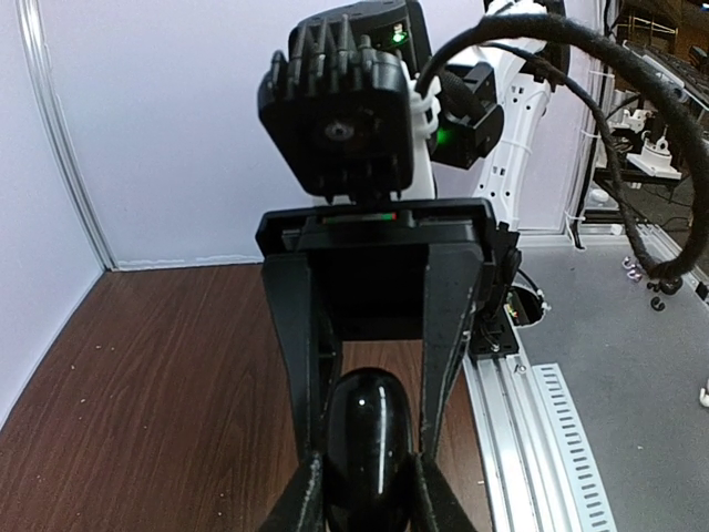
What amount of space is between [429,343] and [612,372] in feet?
1.456

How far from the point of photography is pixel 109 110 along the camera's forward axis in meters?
0.544

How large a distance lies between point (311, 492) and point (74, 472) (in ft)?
1.587

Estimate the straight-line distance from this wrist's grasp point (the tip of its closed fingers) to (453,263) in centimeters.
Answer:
7.3

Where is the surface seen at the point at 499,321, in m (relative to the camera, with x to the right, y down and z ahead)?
(0.189, 0.062, 0.496)

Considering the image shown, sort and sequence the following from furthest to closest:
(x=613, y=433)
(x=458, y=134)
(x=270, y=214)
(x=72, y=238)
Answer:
1. (x=72, y=238)
2. (x=613, y=433)
3. (x=458, y=134)
4. (x=270, y=214)

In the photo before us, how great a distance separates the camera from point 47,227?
21.49 inches

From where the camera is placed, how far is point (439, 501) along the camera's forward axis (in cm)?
6.9

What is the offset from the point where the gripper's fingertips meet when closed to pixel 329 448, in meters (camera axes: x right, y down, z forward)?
(-0.010, -0.009, -0.004)

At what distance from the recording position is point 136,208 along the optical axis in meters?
0.670

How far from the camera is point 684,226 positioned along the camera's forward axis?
2.055 m

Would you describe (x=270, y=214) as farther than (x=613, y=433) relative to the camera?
No

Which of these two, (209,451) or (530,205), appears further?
(530,205)

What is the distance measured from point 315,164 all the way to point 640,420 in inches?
19.05

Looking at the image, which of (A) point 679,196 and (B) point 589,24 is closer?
(B) point 589,24

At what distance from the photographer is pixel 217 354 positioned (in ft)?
1.628

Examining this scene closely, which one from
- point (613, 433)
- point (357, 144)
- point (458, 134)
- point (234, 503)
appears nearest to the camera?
point (357, 144)

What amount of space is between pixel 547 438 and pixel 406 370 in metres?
0.194

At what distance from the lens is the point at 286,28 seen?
1.581ft

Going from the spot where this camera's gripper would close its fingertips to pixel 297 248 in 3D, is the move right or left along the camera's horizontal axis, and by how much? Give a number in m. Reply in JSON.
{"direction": "left", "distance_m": 0.026}

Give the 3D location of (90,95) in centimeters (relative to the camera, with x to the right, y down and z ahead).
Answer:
(-52.3, -34.7, 52.1)

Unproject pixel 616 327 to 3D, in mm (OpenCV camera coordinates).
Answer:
(385, 76, 477)

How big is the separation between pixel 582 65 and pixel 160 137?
2.489 ft

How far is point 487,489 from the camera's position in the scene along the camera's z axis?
1.064 ft

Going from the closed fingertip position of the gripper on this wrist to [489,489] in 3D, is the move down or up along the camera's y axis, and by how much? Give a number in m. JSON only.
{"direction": "down", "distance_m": 0.162}

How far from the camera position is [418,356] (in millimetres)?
477

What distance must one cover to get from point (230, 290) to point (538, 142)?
1.975ft
